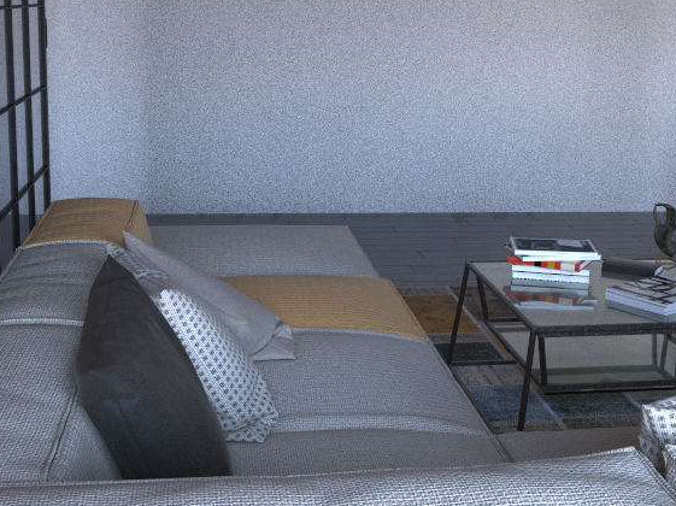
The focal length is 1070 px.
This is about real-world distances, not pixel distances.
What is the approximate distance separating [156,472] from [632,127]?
5.37m

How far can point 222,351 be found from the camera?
212cm

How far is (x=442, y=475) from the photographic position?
55.4 inches

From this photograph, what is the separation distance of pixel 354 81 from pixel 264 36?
58 centimetres

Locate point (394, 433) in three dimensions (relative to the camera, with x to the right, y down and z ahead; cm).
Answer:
(12, 37, 221)

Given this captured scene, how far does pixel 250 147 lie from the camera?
630 centimetres

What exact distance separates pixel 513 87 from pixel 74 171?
2.63 m

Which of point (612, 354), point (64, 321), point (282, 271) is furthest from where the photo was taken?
point (282, 271)

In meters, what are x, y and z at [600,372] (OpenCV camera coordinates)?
(0.79, 0.36, 3.16)

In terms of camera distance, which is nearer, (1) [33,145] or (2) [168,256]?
(2) [168,256]

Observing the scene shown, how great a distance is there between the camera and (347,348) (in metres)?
2.66

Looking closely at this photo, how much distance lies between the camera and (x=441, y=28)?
6.28 m

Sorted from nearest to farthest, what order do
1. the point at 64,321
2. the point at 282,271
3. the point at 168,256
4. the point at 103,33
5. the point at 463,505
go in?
the point at 463,505
the point at 64,321
the point at 168,256
the point at 282,271
the point at 103,33

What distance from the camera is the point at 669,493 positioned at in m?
1.40

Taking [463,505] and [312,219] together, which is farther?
[312,219]

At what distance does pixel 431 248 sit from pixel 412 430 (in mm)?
3373

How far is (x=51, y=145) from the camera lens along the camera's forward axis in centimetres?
617

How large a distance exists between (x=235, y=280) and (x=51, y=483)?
1934mm

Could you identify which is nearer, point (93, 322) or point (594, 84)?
point (93, 322)

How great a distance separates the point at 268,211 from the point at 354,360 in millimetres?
3893

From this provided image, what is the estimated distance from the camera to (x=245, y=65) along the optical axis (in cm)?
619

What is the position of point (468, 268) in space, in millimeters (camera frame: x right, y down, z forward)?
(441, 51, 3604)

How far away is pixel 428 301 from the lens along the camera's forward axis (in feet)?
15.0
